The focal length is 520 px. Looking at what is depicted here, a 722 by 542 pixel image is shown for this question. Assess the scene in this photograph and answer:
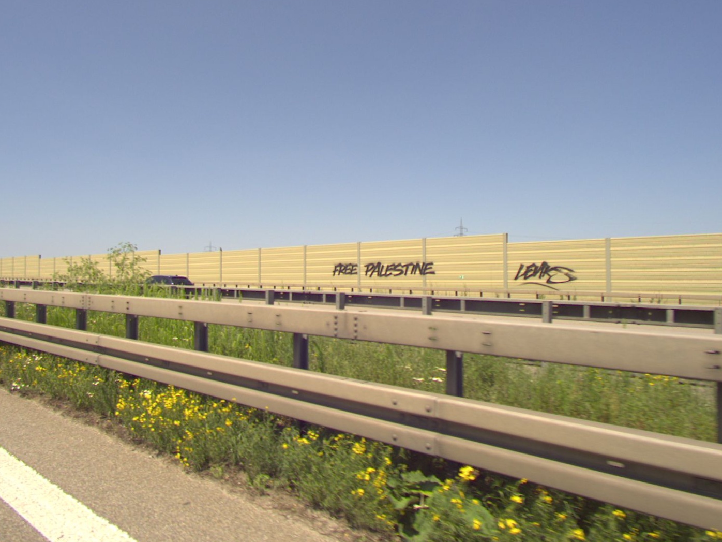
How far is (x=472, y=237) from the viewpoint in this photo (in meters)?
29.5

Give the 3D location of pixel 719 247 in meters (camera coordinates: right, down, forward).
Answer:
(15.02, -0.97, 22.86)

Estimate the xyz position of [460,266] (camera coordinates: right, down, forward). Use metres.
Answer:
(5.61, -0.26, 30.03)

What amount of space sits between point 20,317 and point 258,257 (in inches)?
1259

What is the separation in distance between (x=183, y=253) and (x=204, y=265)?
134 inches

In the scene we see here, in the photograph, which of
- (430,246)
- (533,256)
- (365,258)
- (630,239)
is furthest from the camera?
(365,258)

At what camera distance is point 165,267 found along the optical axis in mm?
48777

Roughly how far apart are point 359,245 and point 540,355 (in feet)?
104

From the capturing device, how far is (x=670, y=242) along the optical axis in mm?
23893

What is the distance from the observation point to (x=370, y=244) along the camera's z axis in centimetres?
3385

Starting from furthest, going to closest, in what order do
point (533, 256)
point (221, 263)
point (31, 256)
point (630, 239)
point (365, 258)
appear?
point (31, 256) → point (221, 263) → point (365, 258) → point (533, 256) → point (630, 239)

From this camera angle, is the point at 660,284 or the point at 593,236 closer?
the point at 660,284

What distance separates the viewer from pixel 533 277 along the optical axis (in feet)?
90.2

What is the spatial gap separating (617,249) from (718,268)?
3.87 m

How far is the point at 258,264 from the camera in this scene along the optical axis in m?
40.5

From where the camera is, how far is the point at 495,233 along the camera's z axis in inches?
1132

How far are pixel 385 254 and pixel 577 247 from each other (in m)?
11.5

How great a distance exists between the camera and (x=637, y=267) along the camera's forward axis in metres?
24.6

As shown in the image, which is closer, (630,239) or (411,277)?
(630,239)

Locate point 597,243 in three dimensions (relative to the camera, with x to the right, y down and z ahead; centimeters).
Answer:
(1131, -129, 2568)

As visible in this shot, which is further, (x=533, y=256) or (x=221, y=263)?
(x=221, y=263)

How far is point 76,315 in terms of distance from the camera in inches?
319

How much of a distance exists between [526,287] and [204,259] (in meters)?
28.4
